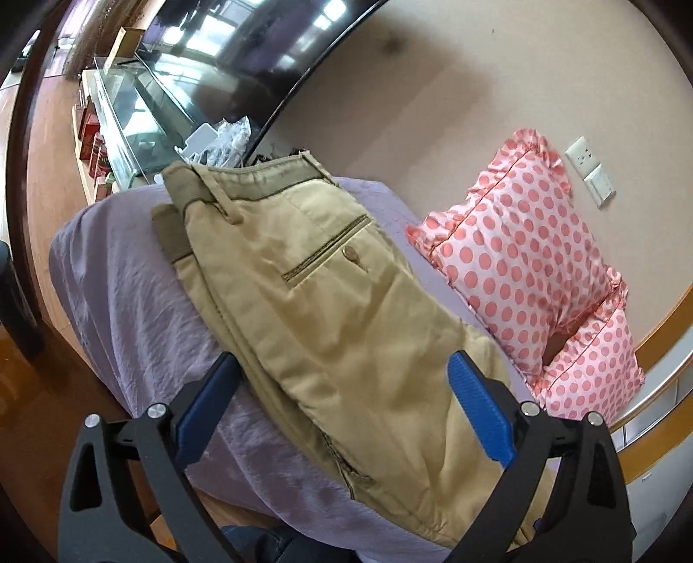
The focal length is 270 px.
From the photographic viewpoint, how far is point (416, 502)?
9.5 cm

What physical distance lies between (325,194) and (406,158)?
0.49 metres

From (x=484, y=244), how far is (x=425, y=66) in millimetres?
491

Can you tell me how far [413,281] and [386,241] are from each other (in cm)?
4.9

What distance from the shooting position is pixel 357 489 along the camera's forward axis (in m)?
0.10

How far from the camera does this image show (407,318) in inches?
7.75

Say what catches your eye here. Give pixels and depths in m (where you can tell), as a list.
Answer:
- beige wall (476,82): 0.461 m
- pants (328,320): 0.149 m
- buttoned back pocket (325,253): 0.182 m
- lilac bed sheet (126,295): 0.106 m
- glass-topped cabinet (134,116)
- dark television (259,39)

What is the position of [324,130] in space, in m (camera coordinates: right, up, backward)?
(-0.061, 0.424, -0.653)

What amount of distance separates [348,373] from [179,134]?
984 millimetres

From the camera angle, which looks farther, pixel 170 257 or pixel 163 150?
pixel 163 150

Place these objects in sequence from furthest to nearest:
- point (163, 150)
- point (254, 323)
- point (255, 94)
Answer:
point (163, 150) → point (255, 94) → point (254, 323)

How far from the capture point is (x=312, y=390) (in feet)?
0.33

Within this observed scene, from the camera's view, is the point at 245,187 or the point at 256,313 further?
the point at 245,187

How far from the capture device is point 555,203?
1.411ft

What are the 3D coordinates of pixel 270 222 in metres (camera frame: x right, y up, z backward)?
(-0.051, 0.040, -0.169)

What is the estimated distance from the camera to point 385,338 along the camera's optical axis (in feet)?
0.58

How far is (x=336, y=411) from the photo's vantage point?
9.9cm

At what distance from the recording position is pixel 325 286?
0.536 feet
